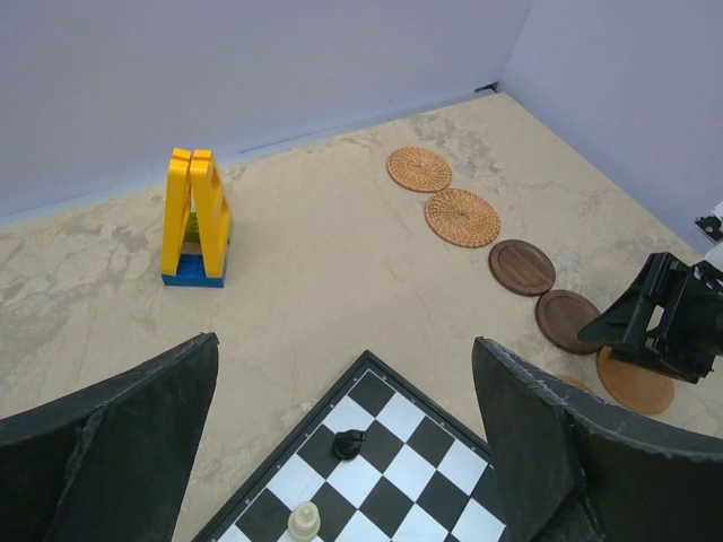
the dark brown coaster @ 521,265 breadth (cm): 8.9
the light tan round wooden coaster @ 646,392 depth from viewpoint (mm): 496
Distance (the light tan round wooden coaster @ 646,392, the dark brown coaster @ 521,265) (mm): 203
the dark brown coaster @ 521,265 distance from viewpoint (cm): 57.8
